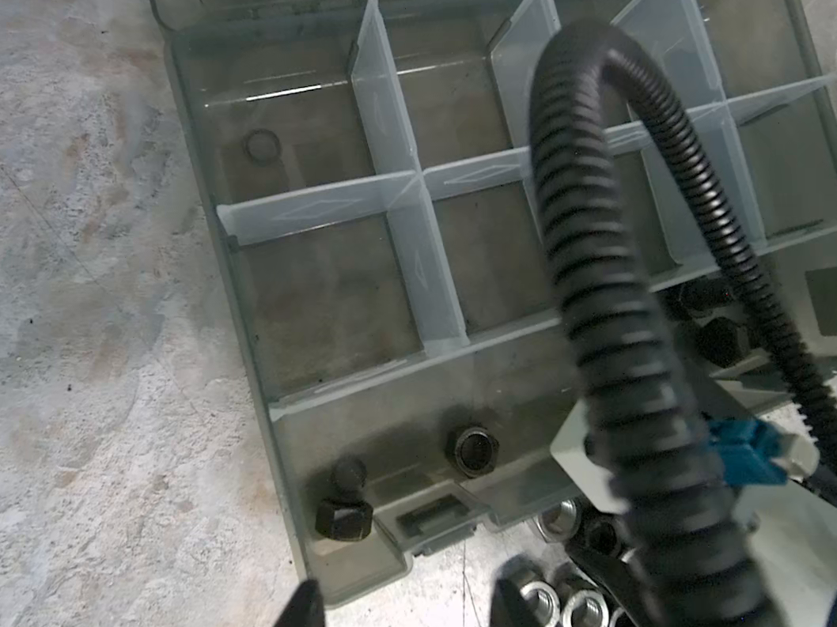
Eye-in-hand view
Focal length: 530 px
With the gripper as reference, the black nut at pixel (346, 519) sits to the left.
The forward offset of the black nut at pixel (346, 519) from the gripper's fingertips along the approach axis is 9.0 centimetres.
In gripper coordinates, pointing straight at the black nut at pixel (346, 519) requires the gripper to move down.
